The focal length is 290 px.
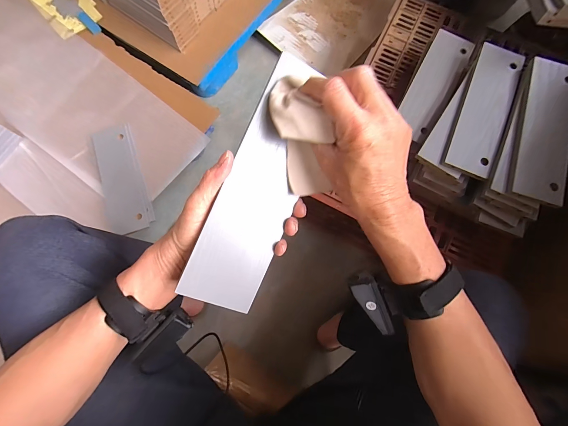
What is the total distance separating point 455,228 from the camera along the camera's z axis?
0.586 meters

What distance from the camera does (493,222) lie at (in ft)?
1.694

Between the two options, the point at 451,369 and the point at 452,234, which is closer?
the point at 451,369

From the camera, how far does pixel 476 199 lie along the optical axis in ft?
1.692

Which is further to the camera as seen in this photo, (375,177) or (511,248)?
(511,248)

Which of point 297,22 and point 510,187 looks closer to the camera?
point 510,187

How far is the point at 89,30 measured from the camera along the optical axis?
2.515 ft

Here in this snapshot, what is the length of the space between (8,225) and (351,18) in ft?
3.436

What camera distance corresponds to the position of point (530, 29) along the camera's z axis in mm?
760

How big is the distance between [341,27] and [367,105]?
0.875 metres

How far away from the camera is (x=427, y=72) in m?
0.577

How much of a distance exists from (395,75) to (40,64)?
2.907 ft

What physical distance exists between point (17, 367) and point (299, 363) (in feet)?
1.910

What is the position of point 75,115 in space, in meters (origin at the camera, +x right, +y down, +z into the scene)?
(-0.517, -0.241, 0.716)

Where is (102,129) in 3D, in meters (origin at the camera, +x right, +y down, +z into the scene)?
(-0.442, -0.203, 0.707)

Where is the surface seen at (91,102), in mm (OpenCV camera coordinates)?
(-479, -275, 723)

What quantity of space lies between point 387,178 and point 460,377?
186mm

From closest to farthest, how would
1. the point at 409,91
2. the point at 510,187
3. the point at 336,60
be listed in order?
the point at 510,187, the point at 409,91, the point at 336,60

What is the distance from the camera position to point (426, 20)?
691 mm

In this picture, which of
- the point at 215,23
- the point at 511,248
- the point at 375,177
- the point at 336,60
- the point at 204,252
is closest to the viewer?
the point at 375,177

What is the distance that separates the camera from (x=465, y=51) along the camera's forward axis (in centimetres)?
58.8

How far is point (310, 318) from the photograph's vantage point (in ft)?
2.552
